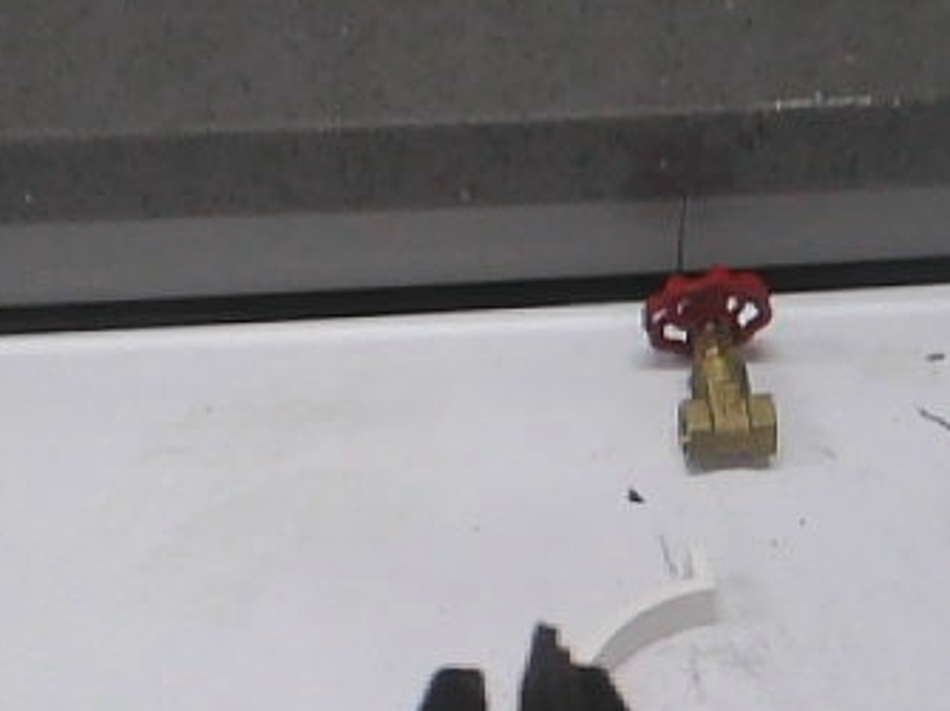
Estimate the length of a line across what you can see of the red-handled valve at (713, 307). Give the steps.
Actual span ≈ 4.9 cm
Opposite edges: (643, 319), (769, 298)
Apparent span = √((769 − 643)² + (319 − 298)²) = 128 px
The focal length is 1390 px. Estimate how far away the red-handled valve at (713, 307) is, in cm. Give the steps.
Distance from the camera = focal length × actual span ÷ apparent span = 1390 × 4.9 ÷ 128 = 53.2 cm
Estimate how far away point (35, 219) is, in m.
0.55
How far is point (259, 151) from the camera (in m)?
0.53
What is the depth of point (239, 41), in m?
0.53
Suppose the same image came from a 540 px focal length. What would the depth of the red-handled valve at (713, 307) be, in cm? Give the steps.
Distance from the camera = focal length × actual span ÷ apparent span = 540 × 4.9 ÷ 128 = 20.7 cm
